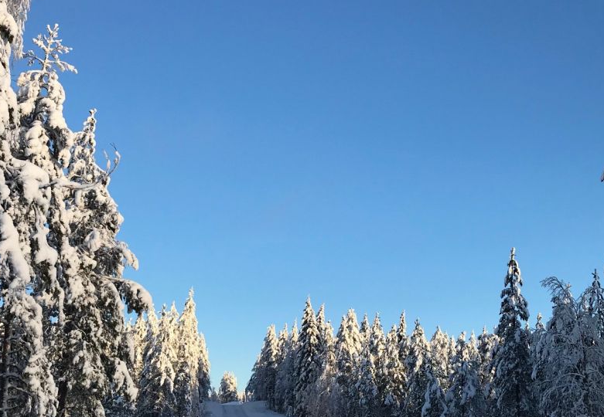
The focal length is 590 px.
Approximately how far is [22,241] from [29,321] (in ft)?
18.5

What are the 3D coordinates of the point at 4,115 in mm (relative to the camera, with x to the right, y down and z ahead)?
(-3297, -1023, 6777)

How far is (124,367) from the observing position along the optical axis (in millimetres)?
22088

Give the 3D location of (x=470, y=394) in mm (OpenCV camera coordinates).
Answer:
(13626, 15032, 46280)

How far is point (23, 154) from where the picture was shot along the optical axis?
60.4 ft

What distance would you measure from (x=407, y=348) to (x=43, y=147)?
53.6m

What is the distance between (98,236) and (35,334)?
28.7 ft

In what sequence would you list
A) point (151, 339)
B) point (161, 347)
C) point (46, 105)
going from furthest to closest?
1. point (151, 339)
2. point (161, 347)
3. point (46, 105)

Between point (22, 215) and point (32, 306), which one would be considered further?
point (32, 306)

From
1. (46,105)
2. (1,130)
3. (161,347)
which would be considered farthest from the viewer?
(161,347)

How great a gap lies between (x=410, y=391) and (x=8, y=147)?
184 ft

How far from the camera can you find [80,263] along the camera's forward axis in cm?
1912

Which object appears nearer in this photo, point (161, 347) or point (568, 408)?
point (568, 408)

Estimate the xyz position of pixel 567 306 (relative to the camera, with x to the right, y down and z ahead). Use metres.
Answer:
(14.81, 5.47, 31.96)

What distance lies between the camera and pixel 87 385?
20.9 metres

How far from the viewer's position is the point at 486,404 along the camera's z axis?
50761 mm

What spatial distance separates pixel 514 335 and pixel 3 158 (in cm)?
3761

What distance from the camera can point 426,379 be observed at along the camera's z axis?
57.0m

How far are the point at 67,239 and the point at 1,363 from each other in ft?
15.0

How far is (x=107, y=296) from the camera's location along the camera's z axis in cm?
2032

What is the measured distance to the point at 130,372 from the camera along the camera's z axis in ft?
79.5

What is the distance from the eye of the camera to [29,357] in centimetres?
1691

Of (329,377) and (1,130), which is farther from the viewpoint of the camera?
(329,377)
